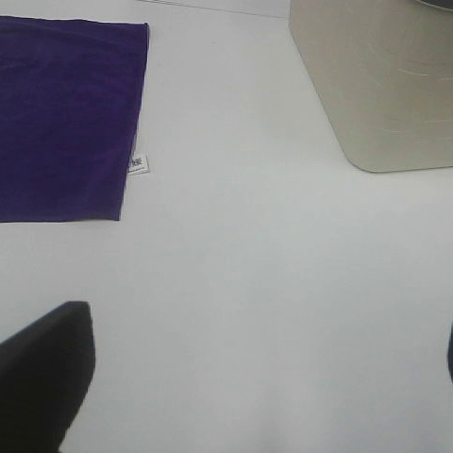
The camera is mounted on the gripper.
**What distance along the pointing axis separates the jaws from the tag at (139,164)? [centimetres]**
33.9 cm.

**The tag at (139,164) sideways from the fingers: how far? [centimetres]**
Close to 11.8 cm to the left.

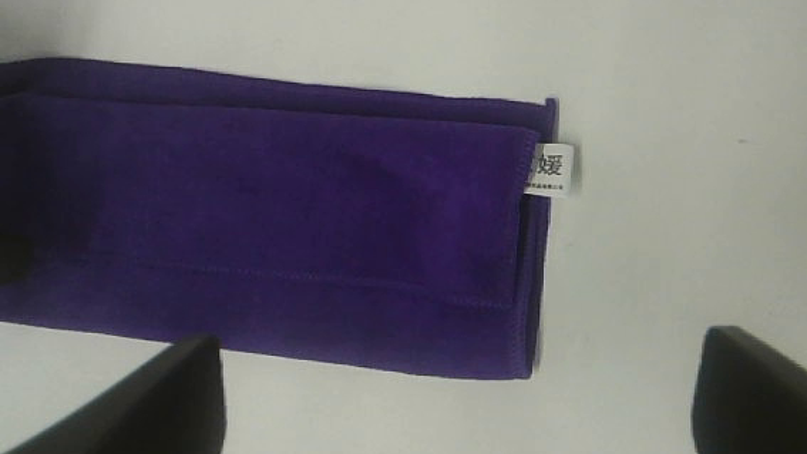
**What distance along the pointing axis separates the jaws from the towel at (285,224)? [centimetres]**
20.1 cm.

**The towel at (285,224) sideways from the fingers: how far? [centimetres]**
Close to 7.4 cm to the left.

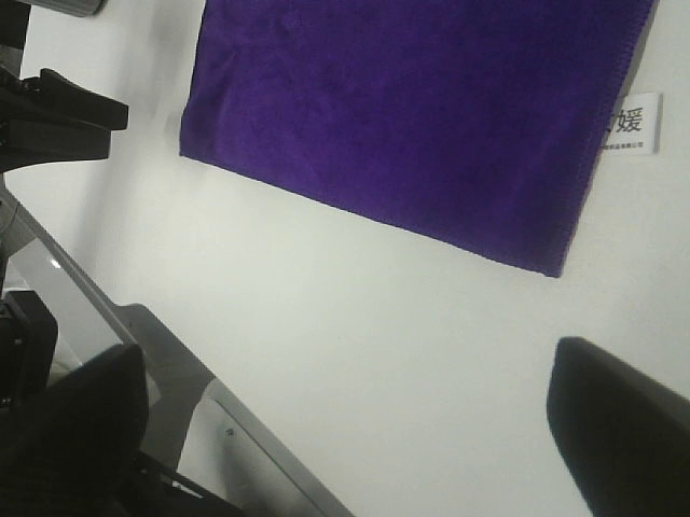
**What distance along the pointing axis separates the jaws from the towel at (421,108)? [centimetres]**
17.2 cm.

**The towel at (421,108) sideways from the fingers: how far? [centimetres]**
Close to 4.1 cm to the right.

